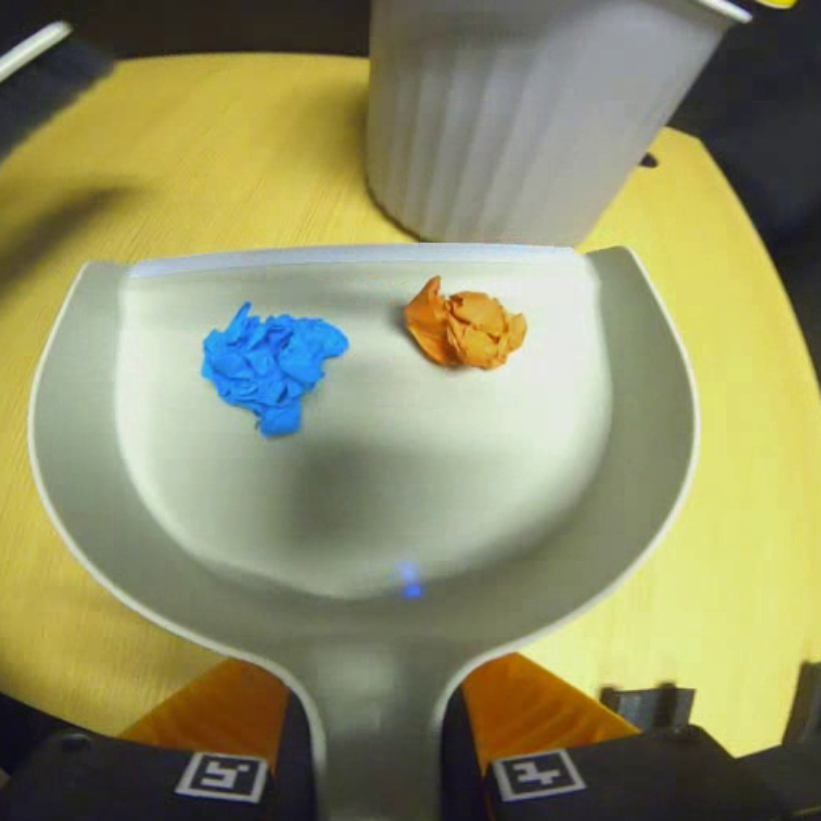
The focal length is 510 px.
please estimate depth for the grey dustpan
a: 16 centimetres b: 6 centimetres c: 9 centimetres

a

please estimate depth for the crumpled blue scrap at [270, 363]
a: 12 centimetres b: 18 centimetres c: 26 centimetres d: 8 centimetres

b

please estimate depth for the orange scrap at [467, 325]
a: 8 centimetres b: 36 centimetres c: 17 centimetres

c

please estimate depth for the white ribbed garbage bin
a: 10 centimetres b: 19 centimetres

b

